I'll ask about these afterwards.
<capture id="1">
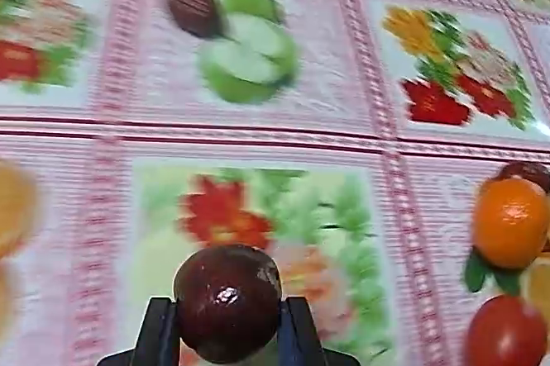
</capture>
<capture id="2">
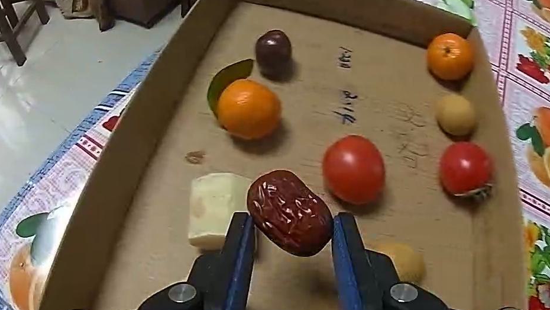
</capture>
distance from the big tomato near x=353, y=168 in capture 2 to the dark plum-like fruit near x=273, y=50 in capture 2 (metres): 0.095
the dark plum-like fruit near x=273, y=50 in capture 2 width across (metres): 0.024
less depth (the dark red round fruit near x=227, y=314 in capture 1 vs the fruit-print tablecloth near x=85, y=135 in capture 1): dark red round fruit
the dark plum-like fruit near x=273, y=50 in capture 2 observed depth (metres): 0.225
